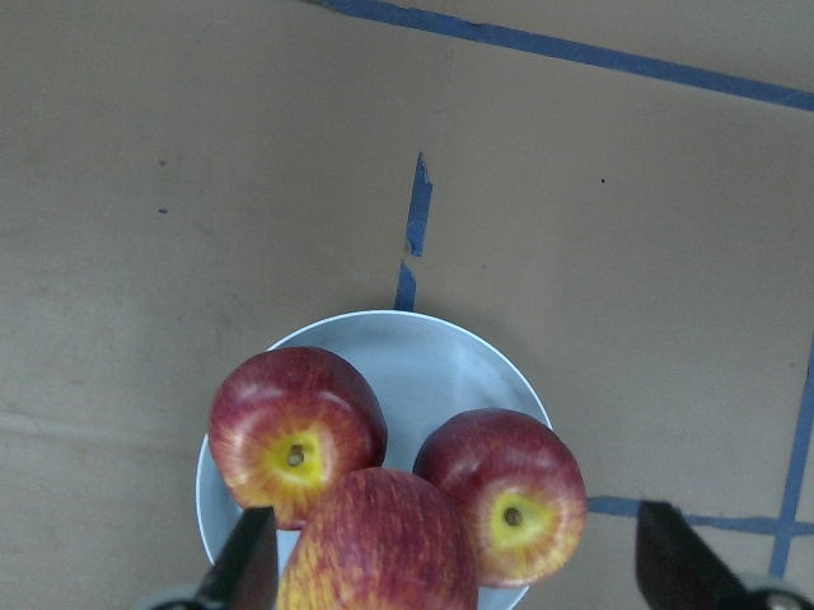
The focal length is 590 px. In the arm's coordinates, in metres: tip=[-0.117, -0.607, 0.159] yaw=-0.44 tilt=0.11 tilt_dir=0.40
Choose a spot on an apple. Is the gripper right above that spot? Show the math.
Apple: at (464, 571)
Going straight down, the gripper lands at: (413, 414)
Gap right in the picture ≈ 0.009 m
Gap up in the picture ≈ -0.032 m
Picture right, in the arm's axes = (cos(yaw), sin(yaw)) = (cos(-0.44), sin(-0.44)) = (0.905, -0.426)
Picture up, in the arm's axes = (-sin(yaw), cos(yaw)) = (0.426, 0.905)
Move = gap right × picture right + gap up × picture up = 0.009 × (0.905, -0.426) + (-0.032) × (0.426, 0.905) = (-0.005, -0.033) m
Target = tip + move = (-0.117, -0.607) + (-0.005, -0.033) = (-0.122, -0.640) m
Distance to move = √((-0.005)² + (-0.033)²) = 0.033 m
Lined up (within 0.02 m)? 0.033 ≥ 0.02, so no
